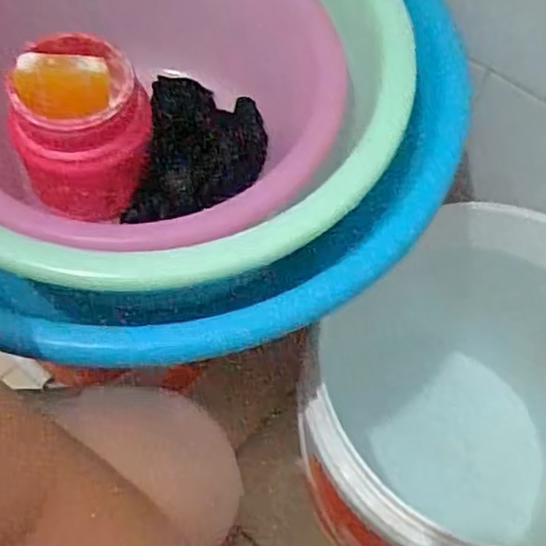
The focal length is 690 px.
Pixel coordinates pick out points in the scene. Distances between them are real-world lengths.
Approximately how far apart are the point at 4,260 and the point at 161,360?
0.343ft

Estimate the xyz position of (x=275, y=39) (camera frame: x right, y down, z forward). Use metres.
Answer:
(0.002, -0.198, 0.589)

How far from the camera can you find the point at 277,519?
0.830 m

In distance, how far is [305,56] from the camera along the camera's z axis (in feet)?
1.971

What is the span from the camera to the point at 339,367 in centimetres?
79.4

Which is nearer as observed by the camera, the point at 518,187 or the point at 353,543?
the point at 518,187

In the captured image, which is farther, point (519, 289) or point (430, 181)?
point (519, 289)

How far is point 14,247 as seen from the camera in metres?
0.389

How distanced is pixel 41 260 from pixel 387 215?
0.683ft

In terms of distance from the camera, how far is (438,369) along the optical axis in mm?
775

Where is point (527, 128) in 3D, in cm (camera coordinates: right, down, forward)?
(22.6, -12.8, 62.4)

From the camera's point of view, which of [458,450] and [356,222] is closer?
[356,222]

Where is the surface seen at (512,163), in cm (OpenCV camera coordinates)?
(22.2, -10.1, 65.2)

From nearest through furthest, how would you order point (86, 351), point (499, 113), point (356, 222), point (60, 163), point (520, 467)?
point (86, 351) → point (356, 222) → point (60, 163) → point (499, 113) → point (520, 467)

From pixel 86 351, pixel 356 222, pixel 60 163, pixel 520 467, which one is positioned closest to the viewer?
pixel 86 351

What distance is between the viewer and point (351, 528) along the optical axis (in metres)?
0.812

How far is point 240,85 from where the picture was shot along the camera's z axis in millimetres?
629

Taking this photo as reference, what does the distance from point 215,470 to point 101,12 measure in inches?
15.87

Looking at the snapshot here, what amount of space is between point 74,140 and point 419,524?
1.251 feet

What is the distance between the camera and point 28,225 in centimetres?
40.4

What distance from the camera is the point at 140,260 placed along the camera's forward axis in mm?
393

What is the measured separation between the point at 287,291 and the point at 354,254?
48 mm

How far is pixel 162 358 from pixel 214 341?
0.102 feet
